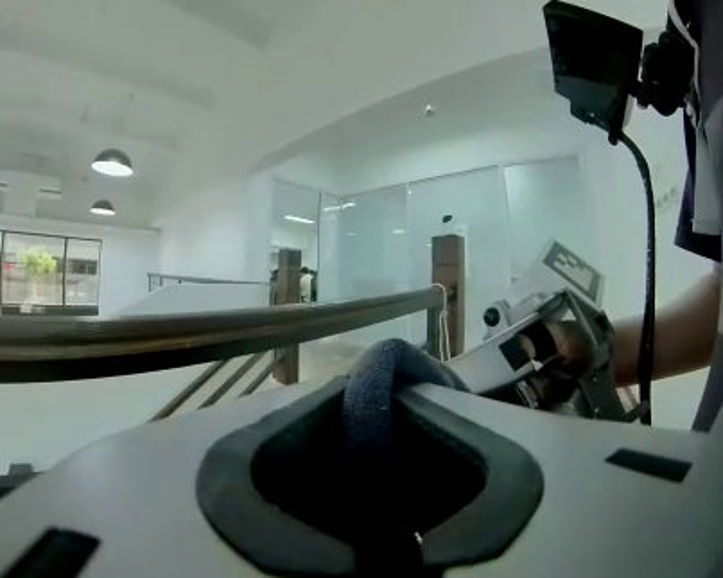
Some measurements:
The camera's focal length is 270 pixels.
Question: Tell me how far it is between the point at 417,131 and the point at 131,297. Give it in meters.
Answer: I'd say 7.32 m.

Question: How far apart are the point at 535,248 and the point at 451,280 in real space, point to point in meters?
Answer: Estimated: 2.02 m.

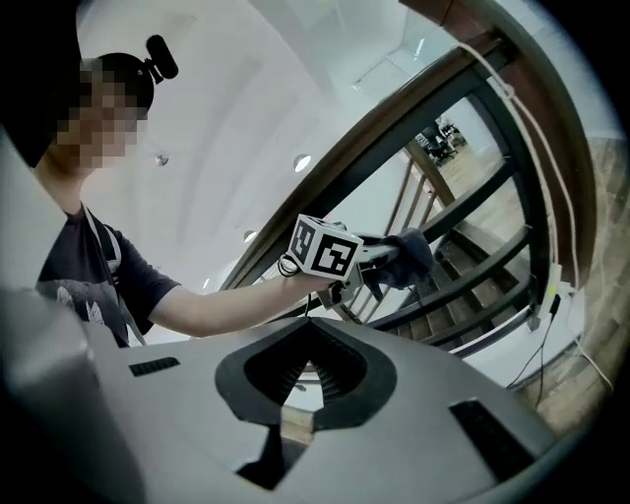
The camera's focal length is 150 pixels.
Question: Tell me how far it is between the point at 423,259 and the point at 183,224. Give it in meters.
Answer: I'd say 4.82 m.

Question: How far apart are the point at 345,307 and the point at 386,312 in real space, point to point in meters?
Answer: Estimated: 0.66 m.

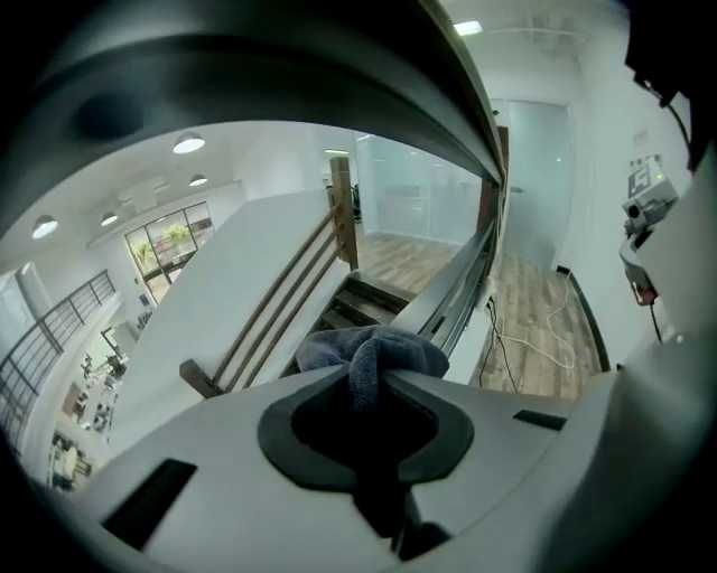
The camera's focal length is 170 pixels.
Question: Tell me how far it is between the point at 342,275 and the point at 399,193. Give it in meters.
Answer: I'd say 2.22 m.

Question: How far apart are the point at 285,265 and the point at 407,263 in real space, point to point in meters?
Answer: Estimated: 1.50 m.

